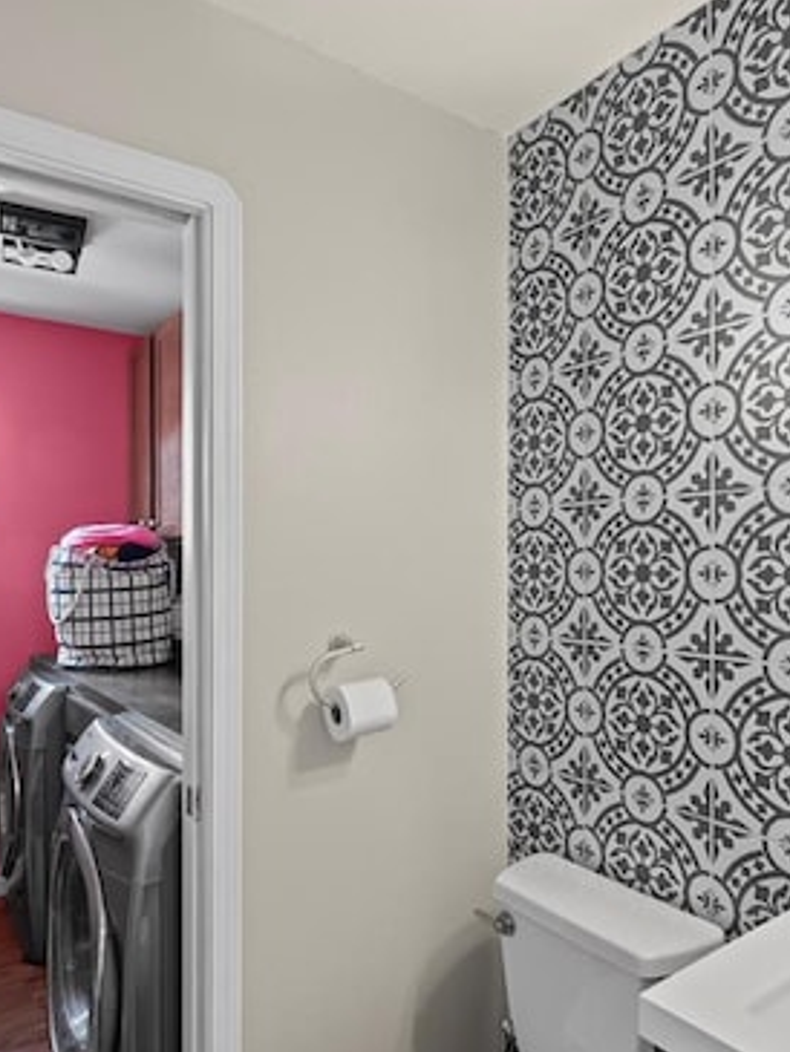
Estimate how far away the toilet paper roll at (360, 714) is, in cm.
150.4
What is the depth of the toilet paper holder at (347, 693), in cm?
153.8
